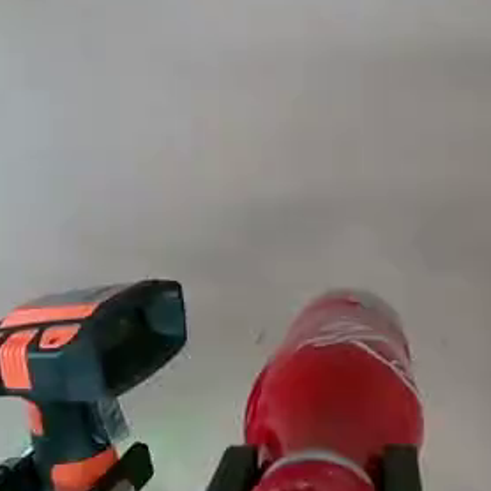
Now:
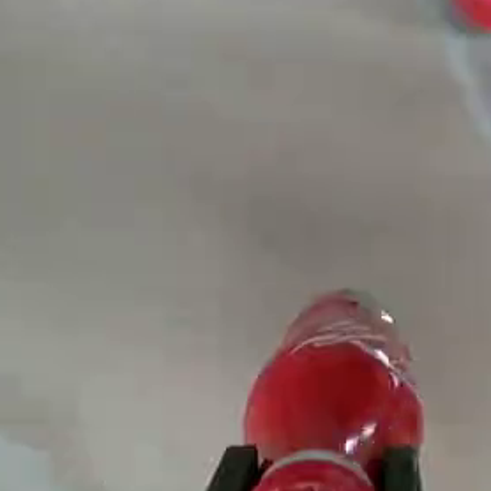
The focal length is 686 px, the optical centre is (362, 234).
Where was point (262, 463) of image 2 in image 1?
on the gripper
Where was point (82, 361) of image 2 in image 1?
out of view
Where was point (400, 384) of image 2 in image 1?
moved
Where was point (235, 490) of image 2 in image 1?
on the gripper
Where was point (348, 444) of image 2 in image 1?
moved
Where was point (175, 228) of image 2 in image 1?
out of view
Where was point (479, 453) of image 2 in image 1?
out of view
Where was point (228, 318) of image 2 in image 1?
out of view
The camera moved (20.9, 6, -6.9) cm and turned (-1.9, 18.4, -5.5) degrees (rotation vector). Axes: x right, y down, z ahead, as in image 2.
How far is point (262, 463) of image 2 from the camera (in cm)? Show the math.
Same point in image 1: it moves with the camera, so can't triangulate
Estimated depth ≈ 14.5 cm
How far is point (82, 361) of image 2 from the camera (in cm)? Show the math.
Same point in image 1: out of view, so can't triangulate
Estimated depth ≈ 66.7 cm
